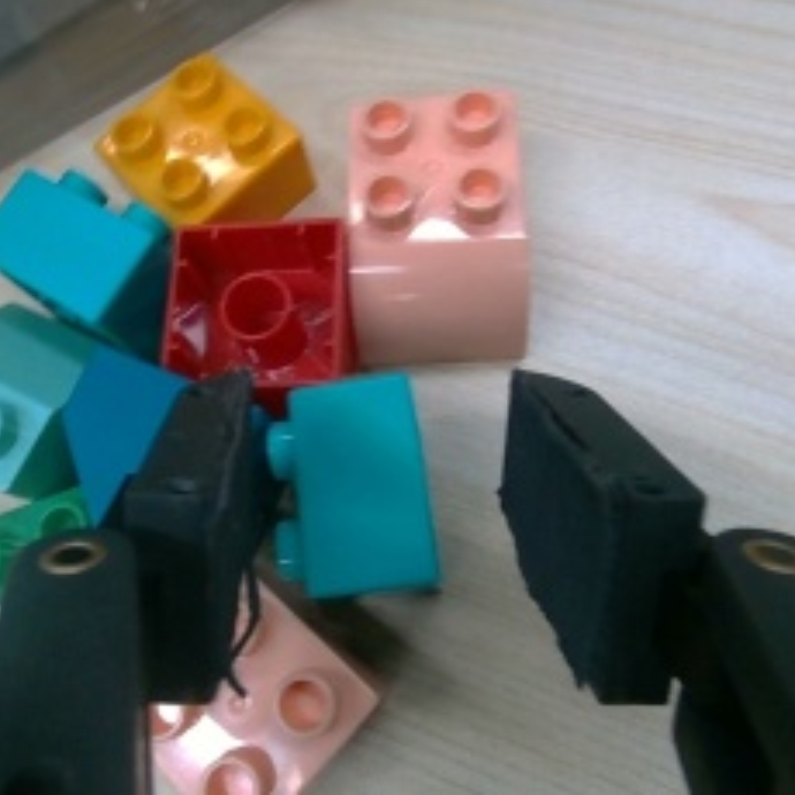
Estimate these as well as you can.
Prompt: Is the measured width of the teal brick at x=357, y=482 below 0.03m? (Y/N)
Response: Y.

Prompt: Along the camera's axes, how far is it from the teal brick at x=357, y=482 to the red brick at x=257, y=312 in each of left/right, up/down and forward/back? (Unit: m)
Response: left: 0.02, up: 0.03, forward: 0.03

